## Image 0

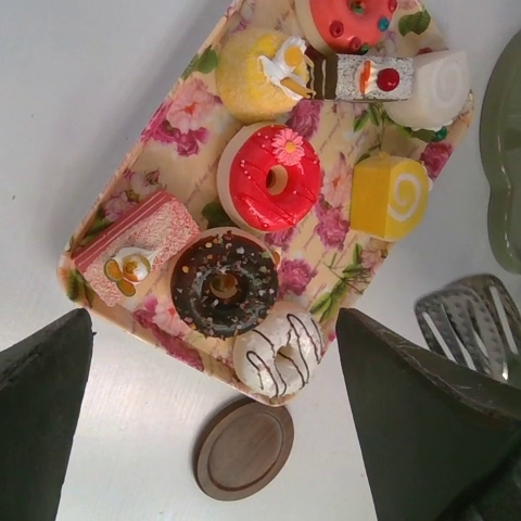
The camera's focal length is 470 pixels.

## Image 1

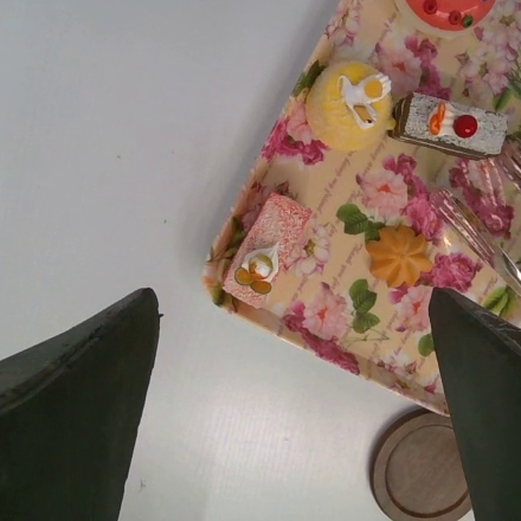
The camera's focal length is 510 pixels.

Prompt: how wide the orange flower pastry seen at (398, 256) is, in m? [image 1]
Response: 0.039 metres

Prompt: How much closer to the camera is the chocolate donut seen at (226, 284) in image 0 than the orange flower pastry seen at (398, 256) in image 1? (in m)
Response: 0.052 metres

